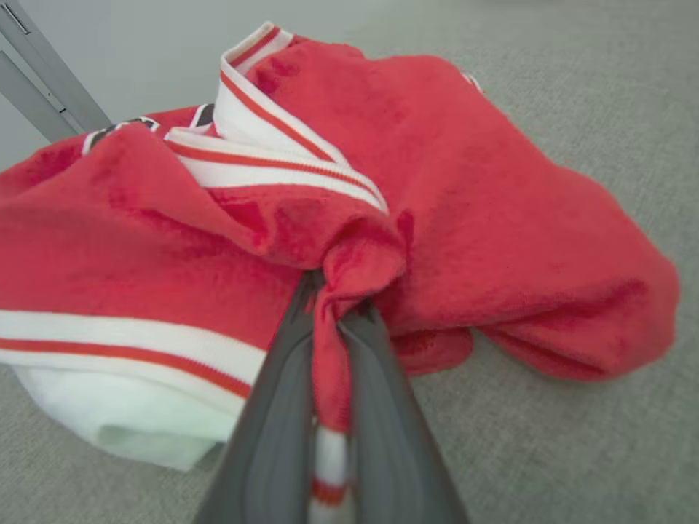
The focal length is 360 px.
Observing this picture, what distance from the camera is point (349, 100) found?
0.151 m

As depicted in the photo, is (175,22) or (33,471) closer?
(33,471)

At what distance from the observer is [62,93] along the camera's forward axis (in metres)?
0.414

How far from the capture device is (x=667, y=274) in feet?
0.322

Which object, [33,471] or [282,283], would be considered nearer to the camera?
[282,283]

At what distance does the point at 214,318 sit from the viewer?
102 mm

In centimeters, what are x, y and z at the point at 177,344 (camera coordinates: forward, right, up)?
(9.9, -5.0, -2.4)

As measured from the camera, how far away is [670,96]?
185mm

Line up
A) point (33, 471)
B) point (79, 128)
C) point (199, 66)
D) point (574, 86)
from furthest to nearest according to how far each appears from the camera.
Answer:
1. point (199, 66)
2. point (79, 128)
3. point (574, 86)
4. point (33, 471)

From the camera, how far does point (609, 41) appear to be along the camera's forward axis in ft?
0.751

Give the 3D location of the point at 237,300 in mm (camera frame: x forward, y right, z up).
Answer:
(103, -33, -12)

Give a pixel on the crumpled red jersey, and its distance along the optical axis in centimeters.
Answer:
[480, 217], 10.9 centimeters

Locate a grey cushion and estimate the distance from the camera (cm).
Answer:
(692, 145), 16.4 cm

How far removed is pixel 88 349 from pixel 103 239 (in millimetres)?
34

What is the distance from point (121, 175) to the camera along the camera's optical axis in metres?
0.102

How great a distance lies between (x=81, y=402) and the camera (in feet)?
0.317

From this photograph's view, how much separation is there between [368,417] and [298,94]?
14.2cm

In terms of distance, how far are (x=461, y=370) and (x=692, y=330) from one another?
7.5 cm

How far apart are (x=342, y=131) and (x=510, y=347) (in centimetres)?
10.1
